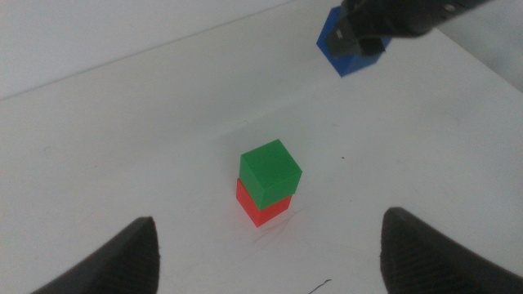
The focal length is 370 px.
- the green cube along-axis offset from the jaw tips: 25.7 centimetres
